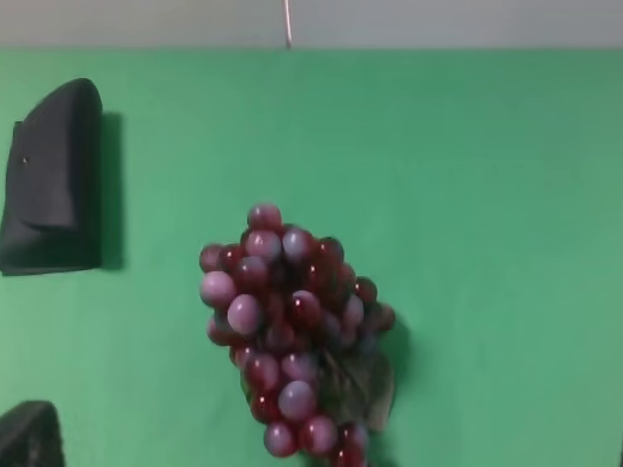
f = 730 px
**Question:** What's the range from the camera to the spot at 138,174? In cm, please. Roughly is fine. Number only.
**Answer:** 55

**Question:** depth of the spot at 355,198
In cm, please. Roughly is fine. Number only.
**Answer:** 53

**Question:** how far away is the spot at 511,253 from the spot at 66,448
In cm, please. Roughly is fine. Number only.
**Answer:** 30

